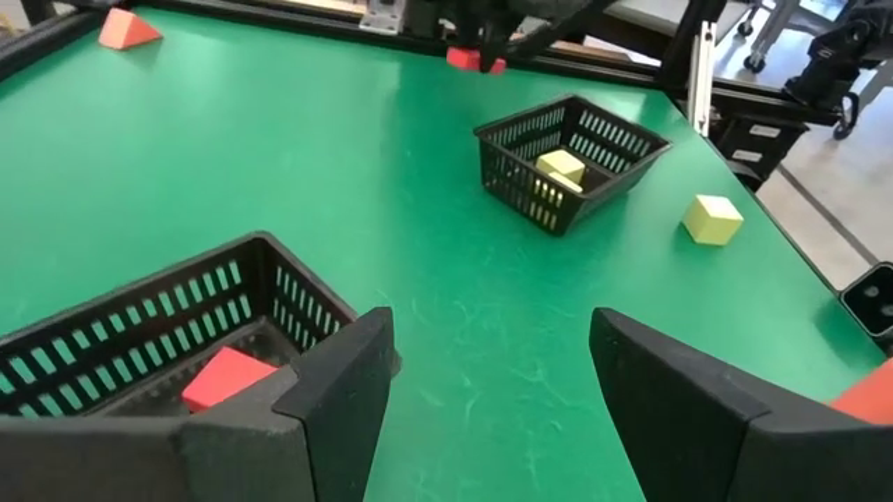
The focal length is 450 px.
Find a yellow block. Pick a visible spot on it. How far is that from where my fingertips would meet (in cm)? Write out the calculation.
Where the fingertips would meet: at (492, 334), depth ≈ 11.0 cm
Yellow block: at (715, 221), depth ≈ 37.5 cm
Ahead = object depth - fingertip depth = 37.5 - 11.0 = 26.5 cm
Right of the fingertips ≈ 21.1 cm
Down from the fingertips ≈ -4.8 cm
Distance = sqrt(ahead^2 + right^2 + down^2) = sqrt(26.5^2 + 21.1^2 + (-4.8)^2) = 34.2 cm
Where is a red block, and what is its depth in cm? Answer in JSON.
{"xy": [233, 370], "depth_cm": 21.9}
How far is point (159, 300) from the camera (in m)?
0.21
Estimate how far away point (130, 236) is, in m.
0.29
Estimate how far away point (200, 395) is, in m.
0.21
